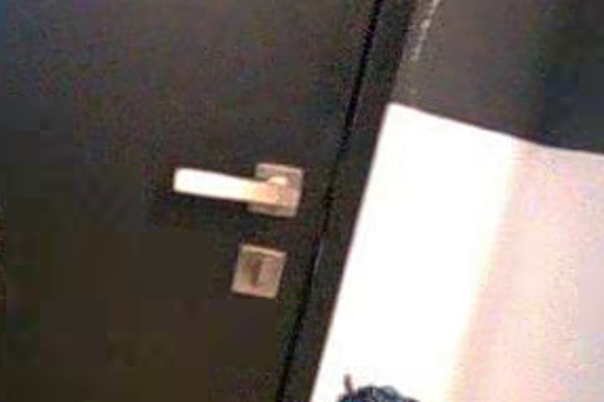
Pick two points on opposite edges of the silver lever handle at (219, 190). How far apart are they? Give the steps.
Real size ≈ 13.0 cm
Endpoints: (173, 190), (299, 190)
Size in the image = 299 - 173 = 126 px
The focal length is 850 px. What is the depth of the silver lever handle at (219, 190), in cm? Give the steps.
Depth = focal length * real size / size in the image = 850 * 13.0 / 126 = 87.7 cm
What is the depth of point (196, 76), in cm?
84.2
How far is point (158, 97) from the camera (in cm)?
83.9
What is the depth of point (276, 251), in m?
0.90
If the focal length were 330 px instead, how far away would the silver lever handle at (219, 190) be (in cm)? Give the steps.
Depth = focal length * real size / size in the image = 330 * 13.0 / 126 = 34.0 cm
